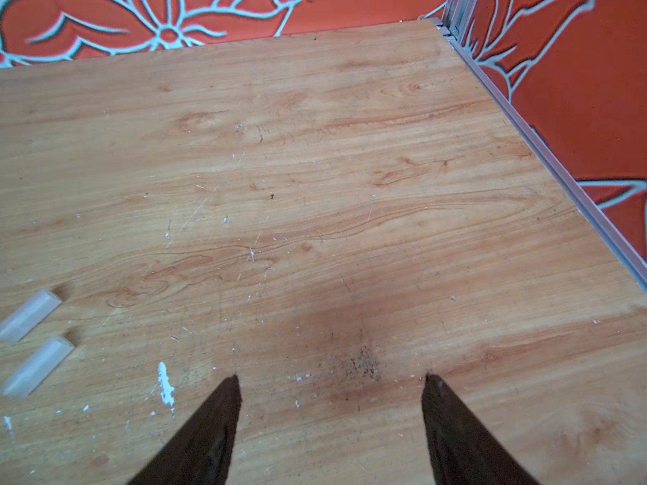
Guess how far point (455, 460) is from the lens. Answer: I'd say 2.9 in.
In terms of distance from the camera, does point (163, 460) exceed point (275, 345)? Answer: nope
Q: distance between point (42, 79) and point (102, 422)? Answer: Somewhere around 16.3 in.
